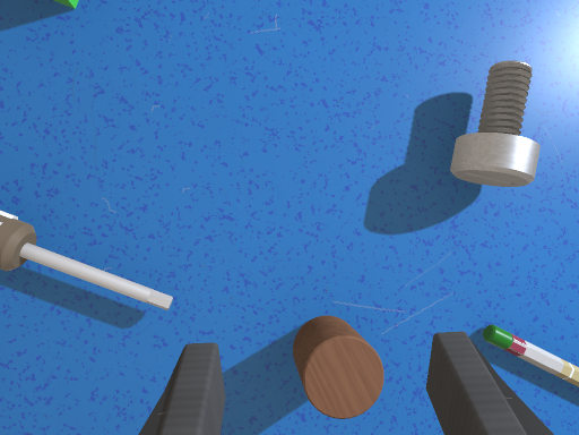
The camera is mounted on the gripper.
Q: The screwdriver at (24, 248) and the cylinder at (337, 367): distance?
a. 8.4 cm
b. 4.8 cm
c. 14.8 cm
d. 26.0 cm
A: c
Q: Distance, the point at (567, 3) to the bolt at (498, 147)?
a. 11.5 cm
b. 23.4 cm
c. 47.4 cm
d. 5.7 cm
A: a
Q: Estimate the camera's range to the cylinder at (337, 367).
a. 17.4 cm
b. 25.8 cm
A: a
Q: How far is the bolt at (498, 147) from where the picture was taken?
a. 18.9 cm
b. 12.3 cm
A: a
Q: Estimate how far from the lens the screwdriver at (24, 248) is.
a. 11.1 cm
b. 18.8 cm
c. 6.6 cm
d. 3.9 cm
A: b
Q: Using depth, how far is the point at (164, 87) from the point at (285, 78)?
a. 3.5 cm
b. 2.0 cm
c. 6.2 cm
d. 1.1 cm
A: c
